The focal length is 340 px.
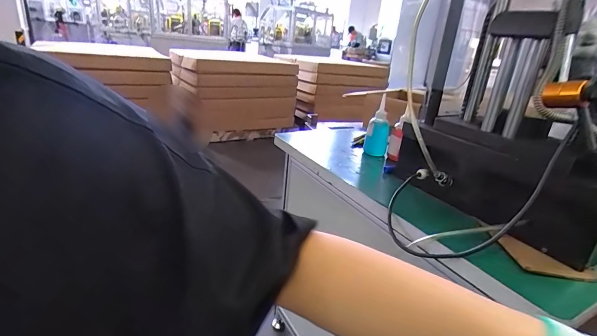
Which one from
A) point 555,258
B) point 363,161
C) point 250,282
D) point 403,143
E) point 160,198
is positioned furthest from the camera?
point 363,161

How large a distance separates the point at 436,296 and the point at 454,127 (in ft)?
1.604

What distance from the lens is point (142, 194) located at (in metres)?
0.204

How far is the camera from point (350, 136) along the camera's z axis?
3.671ft

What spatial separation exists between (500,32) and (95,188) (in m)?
0.600

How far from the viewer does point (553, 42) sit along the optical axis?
47.7 cm

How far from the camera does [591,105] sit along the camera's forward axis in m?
0.394

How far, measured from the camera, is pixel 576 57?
580mm

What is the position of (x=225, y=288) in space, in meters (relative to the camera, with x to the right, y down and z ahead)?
(-0.052, 0.086, 0.240)

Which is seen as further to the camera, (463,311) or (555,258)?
(555,258)

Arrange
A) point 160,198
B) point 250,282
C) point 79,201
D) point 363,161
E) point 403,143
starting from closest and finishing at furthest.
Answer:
point 79,201 → point 160,198 → point 250,282 → point 403,143 → point 363,161

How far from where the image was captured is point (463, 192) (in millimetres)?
655

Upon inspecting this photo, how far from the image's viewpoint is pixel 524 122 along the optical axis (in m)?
0.588

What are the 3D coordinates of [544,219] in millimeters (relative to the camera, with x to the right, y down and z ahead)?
(387, 81, 528)

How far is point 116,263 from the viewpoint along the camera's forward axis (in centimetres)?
19.3

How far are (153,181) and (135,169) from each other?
1.4cm

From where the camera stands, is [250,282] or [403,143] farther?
[403,143]

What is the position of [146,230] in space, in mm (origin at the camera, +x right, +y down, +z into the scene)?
(-92, 38, 204)

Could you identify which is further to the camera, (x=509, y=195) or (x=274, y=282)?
(x=509, y=195)

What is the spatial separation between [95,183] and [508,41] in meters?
0.611

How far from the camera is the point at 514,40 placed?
53.0 cm

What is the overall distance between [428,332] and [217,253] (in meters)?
0.166

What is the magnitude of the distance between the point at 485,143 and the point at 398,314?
45.8 centimetres
